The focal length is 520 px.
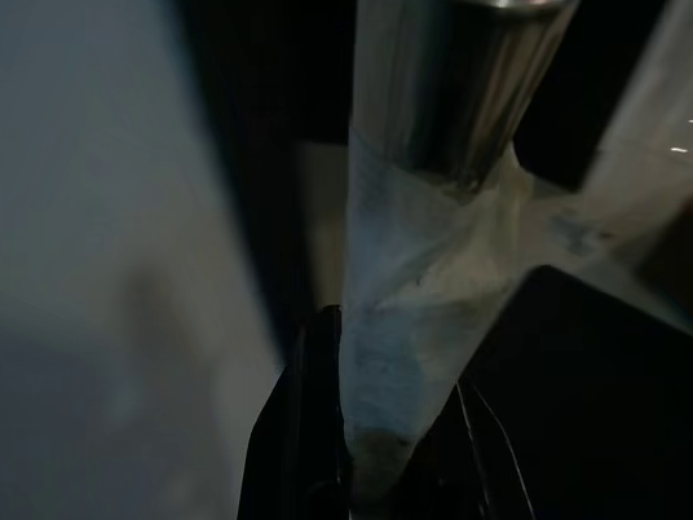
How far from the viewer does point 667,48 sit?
850 mm

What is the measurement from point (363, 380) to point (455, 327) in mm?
13

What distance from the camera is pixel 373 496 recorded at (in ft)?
0.235

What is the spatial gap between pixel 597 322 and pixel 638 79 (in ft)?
1.366

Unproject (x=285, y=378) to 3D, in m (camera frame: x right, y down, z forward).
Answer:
(-0.009, 0.017, 0.073)

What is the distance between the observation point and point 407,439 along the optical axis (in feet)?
0.213

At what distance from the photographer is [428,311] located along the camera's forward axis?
0.056 metres

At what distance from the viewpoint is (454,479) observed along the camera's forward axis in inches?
2.51

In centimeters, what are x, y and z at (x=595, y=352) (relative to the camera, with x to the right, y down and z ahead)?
(40.7, 15.2, 84.6)

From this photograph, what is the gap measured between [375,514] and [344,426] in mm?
18

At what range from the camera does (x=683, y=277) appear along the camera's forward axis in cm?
84.2

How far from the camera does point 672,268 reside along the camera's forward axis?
0.848 meters

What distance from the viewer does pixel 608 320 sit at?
34.41 inches

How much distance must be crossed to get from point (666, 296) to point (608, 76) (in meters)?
0.381

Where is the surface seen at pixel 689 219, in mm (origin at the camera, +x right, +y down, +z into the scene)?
(532, -63, 806)

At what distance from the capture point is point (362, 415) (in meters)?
0.063
